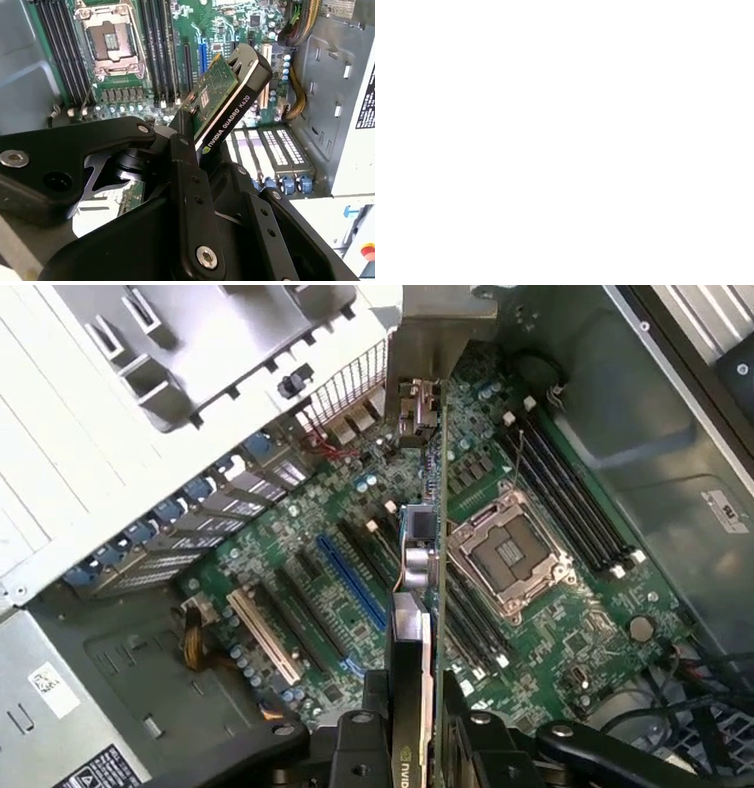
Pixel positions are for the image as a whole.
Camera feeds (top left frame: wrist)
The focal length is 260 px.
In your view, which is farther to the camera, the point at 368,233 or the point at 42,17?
the point at 368,233

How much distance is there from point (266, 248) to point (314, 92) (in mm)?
269

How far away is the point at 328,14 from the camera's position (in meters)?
0.249

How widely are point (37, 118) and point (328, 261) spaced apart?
13.41 inches

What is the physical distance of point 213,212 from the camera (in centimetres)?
8.0

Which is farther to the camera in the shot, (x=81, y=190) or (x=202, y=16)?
(x=202, y=16)

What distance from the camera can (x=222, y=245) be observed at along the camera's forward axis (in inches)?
3.04

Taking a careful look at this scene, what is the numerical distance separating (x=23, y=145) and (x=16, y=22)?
0.301m

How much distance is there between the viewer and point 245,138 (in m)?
0.373

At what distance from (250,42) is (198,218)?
0.297m

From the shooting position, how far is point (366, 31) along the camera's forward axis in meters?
0.200

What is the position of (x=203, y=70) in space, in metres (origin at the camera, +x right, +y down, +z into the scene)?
(0.021, -0.093, 0.340)

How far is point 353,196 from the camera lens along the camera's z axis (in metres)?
0.271

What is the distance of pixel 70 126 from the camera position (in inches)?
3.44

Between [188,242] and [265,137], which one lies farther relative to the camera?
[265,137]

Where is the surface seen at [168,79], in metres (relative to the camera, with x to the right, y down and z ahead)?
(-0.025, -0.084, 0.354)

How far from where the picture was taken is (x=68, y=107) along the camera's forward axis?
14.83 inches
